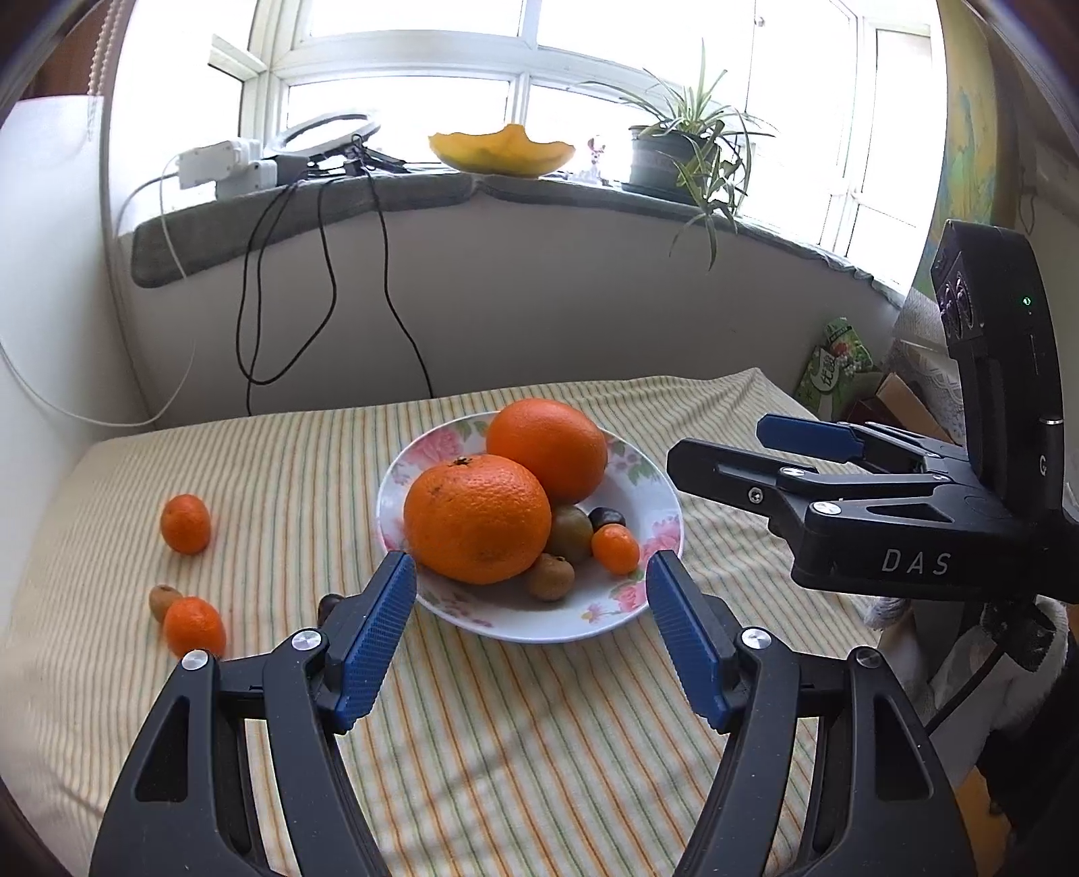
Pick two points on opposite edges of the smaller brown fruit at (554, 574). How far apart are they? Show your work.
Actual size ≈ 2.5 cm
Edge pixels: (534, 597), (567, 560)
Apparent size = √((567 − 534)² + (597 − 560)²) = 50 px
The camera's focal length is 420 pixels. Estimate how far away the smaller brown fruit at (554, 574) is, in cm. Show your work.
Depth = focal length × actual size ÷ apparent size = 420 × 2.5 ÷ 50 = 21.0 cm
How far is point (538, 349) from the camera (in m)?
0.530
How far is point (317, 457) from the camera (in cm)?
28.3
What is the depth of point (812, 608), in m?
0.214
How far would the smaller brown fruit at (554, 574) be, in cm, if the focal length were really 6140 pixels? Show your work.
Depth = focal length × actual size ÷ apparent size = 6140 × 2.5 ÷ 50 = 307.0 cm
